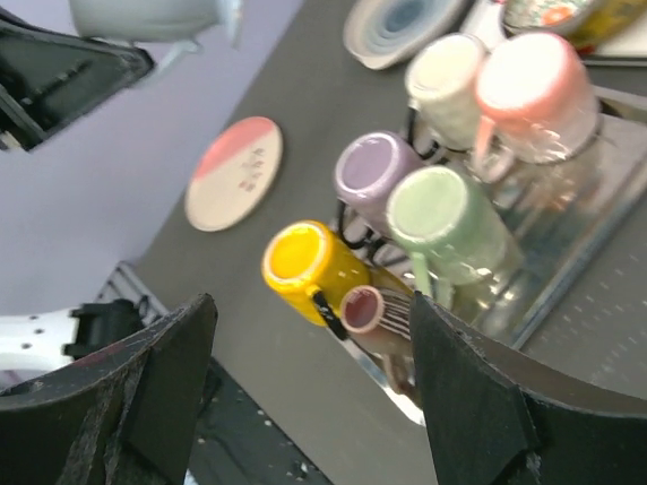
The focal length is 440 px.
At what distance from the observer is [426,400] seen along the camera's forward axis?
0.124m

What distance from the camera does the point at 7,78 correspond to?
0.260 meters

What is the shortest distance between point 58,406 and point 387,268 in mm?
435

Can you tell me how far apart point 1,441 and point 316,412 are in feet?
1.444

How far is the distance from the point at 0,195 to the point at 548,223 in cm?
76.1

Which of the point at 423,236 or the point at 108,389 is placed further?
the point at 423,236

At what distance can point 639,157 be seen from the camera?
1.229 feet

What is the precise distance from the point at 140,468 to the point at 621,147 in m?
0.444

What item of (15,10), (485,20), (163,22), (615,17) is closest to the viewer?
(163,22)

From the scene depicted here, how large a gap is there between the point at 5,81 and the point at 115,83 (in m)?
0.061

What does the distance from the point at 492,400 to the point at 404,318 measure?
30.0cm

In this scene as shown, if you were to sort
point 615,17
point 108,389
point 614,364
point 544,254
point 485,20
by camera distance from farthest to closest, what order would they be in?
1. point 485,20
2. point 615,17
3. point 544,254
4. point 614,364
5. point 108,389

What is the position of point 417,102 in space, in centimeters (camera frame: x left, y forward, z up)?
(-9.5, 44.5, 14.1)

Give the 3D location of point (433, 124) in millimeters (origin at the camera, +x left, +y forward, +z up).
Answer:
(-116, 467, 124)

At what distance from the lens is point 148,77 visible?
28.7 cm

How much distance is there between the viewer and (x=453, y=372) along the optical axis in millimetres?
101

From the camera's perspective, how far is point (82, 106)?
27.8 centimetres

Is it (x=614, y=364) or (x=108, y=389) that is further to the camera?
(x=614, y=364)

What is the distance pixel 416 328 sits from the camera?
13.7 cm

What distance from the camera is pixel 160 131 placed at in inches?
31.35

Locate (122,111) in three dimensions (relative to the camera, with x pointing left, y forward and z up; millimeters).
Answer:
(341, 747, 223)

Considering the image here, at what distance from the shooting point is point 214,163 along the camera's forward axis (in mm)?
768

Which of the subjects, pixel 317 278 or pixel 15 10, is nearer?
pixel 317 278
